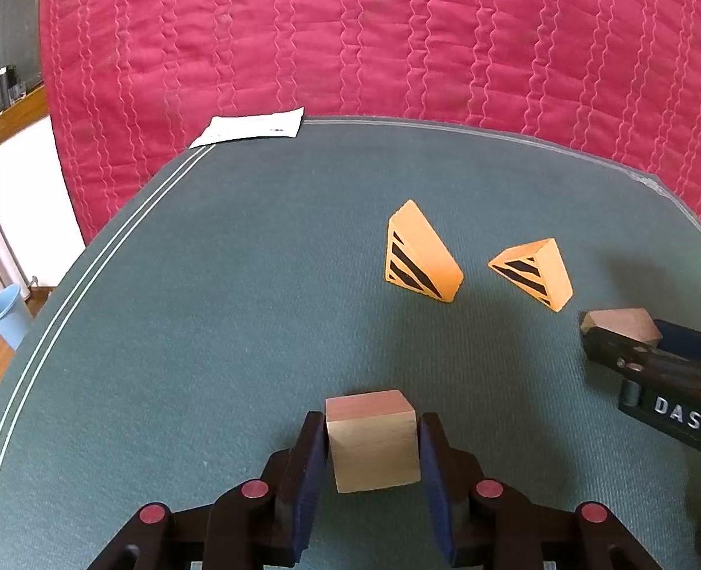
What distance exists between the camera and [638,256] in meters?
0.249

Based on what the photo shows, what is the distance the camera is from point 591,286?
0.701 ft

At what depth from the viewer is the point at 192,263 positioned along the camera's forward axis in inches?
9.08

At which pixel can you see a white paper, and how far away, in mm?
(250,129), 440 mm

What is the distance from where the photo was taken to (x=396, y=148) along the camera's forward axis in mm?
387

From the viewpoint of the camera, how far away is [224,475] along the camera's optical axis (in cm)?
12.4

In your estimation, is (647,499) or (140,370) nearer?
(647,499)

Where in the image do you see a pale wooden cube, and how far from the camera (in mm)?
[373,443], 108 mm

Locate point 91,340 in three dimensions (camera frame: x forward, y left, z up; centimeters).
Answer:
(17.9, 16.5, -2.9)

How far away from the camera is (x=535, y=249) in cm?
19.6

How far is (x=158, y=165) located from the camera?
568 millimetres

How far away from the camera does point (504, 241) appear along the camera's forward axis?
0.250 meters

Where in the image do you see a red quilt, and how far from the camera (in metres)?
(402, 30), 0.430 metres

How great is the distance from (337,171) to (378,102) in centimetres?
24.7

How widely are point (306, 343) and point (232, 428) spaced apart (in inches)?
2.27

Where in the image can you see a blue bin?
(6, 313)

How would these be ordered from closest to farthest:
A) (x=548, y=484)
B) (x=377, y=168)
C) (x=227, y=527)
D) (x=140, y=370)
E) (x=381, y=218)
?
1. (x=227, y=527)
2. (x=548, y=484)
3. (x=140, y=370)
4. (x=381, y=218)
5. (x=377, y=168)

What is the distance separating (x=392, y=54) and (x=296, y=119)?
0.585ft

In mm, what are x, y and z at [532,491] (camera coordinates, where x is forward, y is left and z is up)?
(115, -76, -84)

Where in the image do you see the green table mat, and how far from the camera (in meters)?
[190,340], 0.179 meters

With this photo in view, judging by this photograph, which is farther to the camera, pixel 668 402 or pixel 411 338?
pixel 411 338

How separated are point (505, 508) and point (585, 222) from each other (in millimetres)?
316
